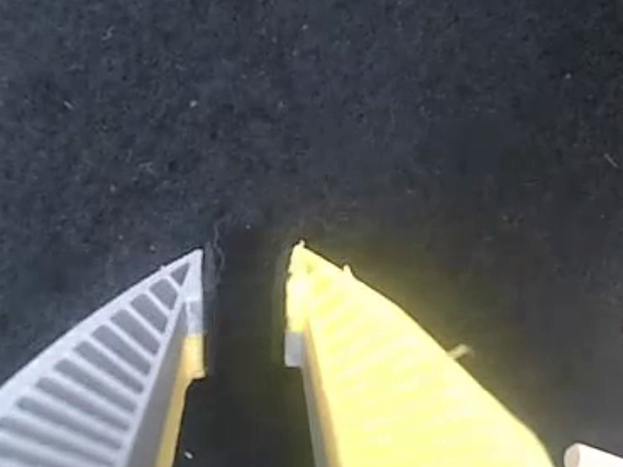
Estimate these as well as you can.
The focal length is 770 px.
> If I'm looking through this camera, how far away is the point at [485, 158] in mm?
The distance between the lens and the point at [485, 158] is 136 mm.
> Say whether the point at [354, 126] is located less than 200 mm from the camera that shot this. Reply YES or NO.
YES
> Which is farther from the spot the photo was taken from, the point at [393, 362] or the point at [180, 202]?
From the camera's viewpoint, the farther of the point at [393, 362] and the point at [180, 202] is the point at [180, 202].
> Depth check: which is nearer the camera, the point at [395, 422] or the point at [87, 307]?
Checking the point at [395, 422] against the point at [87, 307], the one with less depth is the point at [395, 422].
